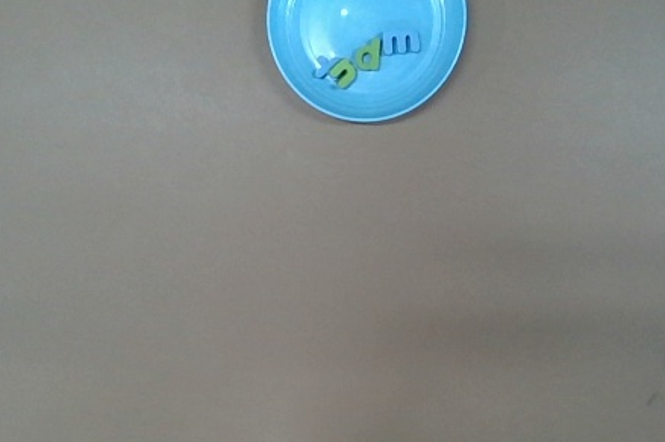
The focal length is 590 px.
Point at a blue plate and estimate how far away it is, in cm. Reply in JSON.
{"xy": [365, 11], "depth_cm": 60.2}
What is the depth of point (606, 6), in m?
0.600
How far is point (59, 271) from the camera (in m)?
0.666
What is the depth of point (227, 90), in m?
0.625
